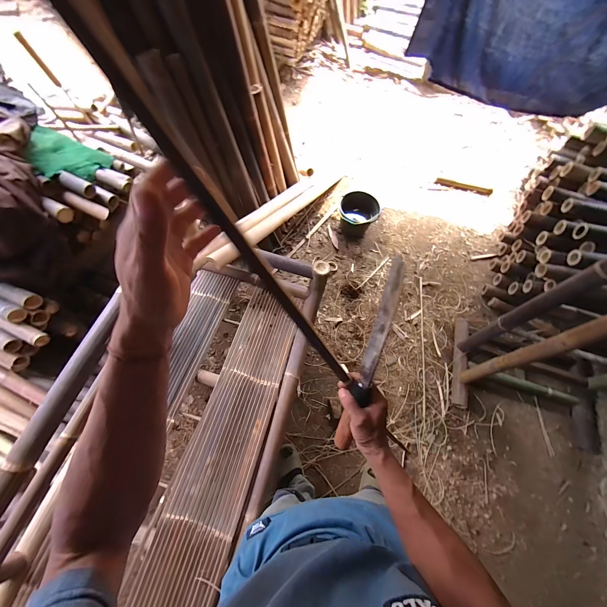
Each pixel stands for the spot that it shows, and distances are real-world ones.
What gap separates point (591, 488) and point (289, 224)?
2.098 meters

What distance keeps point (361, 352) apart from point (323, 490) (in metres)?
0.686

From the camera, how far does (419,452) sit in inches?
50.42

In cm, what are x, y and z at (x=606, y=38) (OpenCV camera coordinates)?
(134.3, -117.6, 115.2)

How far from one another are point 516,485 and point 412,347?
0.763 m

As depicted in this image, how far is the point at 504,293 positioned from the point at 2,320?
236.6 centimetres

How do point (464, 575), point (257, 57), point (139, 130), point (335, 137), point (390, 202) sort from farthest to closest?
1. point (335, 137)
2. point (390, 202)
3. point (139, 130)
4. point (257, 57)
5. point (464, 575)

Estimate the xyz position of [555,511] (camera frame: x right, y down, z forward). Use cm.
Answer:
(115.1, 94.9, 118.6)

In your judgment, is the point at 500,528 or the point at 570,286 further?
the point at 500,528

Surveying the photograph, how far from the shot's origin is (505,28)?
3.956ft

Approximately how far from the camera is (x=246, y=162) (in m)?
1.272

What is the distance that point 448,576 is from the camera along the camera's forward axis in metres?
0.313

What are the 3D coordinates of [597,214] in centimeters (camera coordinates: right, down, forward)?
(135.1, -41.1, 119.7)

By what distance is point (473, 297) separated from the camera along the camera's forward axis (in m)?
1.620

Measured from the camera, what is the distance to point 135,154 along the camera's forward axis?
1692 mm

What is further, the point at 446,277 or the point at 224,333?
the point at 446,277

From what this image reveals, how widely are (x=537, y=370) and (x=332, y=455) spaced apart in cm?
126.4

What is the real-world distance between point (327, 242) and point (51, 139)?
1479 millimetres

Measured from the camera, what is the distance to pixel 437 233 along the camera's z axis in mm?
1842

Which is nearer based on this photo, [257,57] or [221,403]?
[221,403]

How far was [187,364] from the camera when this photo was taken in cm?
107.0

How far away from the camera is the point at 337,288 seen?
1.632 m

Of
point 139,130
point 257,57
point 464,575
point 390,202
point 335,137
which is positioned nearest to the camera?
point 464,575
